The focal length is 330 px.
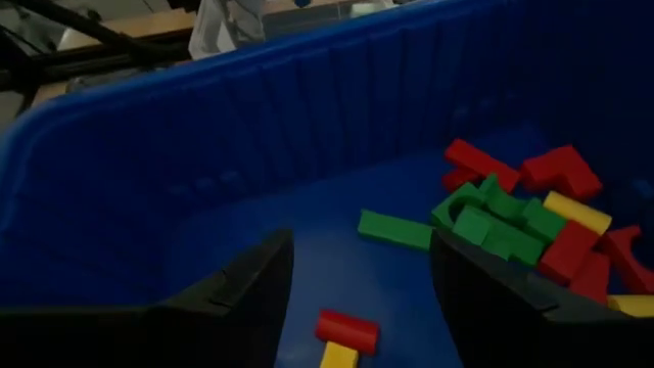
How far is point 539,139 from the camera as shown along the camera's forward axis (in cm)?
42.8

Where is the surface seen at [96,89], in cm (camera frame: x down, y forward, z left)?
(-8.3, 28.5, 20.4)

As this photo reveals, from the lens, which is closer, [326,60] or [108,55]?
[326,60]

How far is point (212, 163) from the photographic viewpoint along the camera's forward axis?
374 millimetres

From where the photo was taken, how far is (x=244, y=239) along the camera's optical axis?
1.345ft

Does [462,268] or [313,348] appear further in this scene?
[313,348]

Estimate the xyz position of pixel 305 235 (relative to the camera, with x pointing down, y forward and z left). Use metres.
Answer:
(0.062, 0.404, 0.032)

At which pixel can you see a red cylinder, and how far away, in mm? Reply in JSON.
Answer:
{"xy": [347, 330], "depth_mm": 316}

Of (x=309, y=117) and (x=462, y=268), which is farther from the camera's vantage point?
(x=309, y=117)

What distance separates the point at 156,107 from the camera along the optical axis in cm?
29.8

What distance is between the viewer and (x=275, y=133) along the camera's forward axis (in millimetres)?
363

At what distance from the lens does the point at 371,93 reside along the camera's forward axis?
35.7 centimetres

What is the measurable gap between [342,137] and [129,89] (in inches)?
8.75

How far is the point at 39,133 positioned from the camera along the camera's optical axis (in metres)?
0.27

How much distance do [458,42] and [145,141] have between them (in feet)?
1.06

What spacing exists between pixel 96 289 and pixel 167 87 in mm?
195

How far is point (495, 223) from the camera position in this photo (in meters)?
0.35

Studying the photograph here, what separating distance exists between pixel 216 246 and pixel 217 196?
0.06 metres
